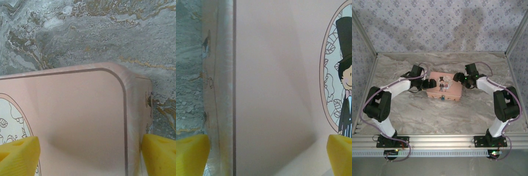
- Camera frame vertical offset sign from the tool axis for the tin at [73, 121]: up
